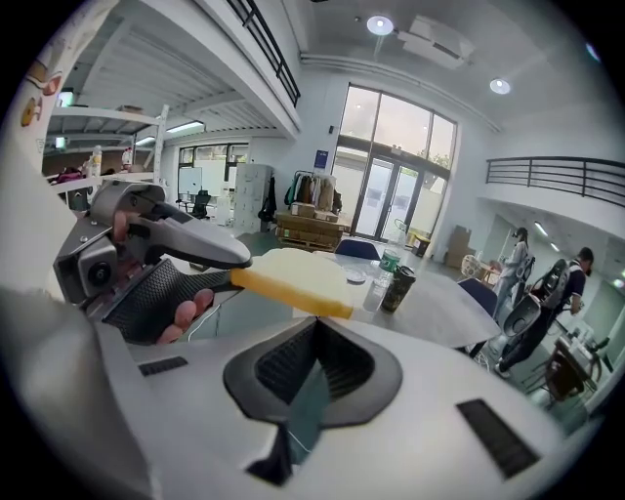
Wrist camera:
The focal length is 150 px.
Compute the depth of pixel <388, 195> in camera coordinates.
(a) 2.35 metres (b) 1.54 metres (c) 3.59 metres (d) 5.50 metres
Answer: c
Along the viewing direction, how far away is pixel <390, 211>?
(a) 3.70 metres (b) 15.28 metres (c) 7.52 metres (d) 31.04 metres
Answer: a
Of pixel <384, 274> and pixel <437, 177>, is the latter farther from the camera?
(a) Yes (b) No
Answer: a
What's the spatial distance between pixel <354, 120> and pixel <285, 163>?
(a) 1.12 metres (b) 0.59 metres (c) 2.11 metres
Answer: c
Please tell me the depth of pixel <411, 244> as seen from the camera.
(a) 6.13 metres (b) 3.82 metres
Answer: b
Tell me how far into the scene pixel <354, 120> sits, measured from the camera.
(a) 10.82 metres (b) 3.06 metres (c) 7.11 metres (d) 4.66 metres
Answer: b
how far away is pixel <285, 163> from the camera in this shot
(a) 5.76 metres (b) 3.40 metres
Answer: b
